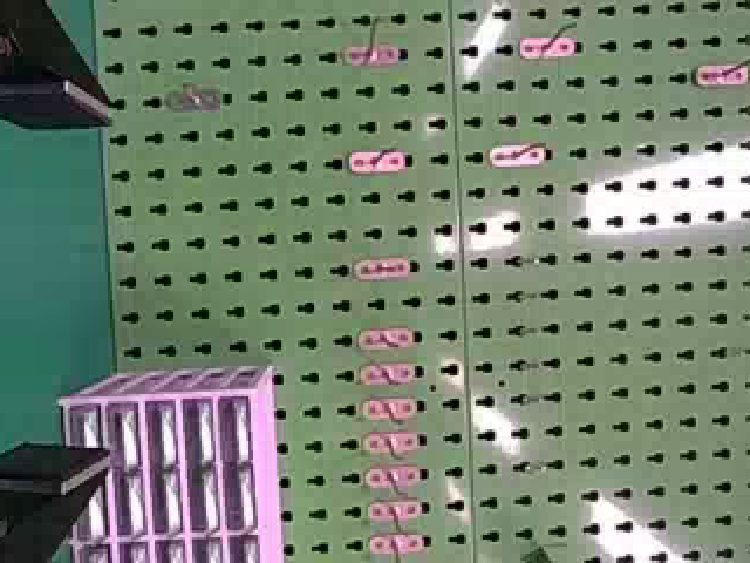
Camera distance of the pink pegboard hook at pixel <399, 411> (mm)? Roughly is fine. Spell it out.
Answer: seven hundred sixteen millimetres
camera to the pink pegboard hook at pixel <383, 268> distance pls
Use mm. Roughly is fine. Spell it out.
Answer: seven hundred ten millimetres
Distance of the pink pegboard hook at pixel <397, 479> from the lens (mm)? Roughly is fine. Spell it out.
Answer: seven hundred twenty millimetres
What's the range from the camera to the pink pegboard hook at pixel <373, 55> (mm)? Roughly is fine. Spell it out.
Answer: six hundred ninety-nine millimetres
